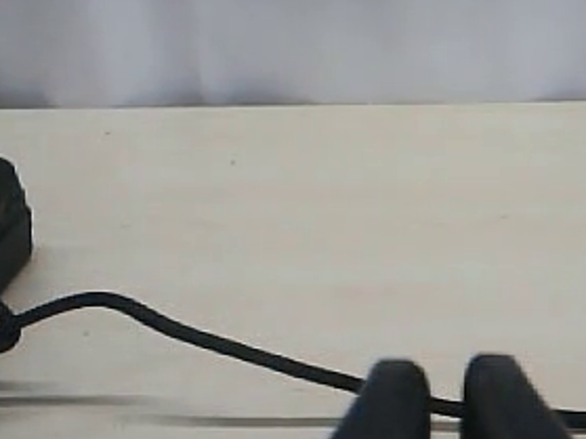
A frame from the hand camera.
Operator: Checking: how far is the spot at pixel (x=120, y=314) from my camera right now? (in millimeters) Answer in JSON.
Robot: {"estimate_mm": 523}
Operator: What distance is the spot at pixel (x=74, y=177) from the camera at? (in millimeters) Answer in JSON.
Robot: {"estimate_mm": 664}
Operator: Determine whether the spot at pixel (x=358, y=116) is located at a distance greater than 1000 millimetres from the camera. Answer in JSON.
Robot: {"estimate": false}
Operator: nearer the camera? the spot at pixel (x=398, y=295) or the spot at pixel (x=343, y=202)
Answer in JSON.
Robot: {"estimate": "spot at pixel (x=398, y=295)"}
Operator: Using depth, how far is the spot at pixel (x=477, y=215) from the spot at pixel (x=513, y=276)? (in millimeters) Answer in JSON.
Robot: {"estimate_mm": 68}
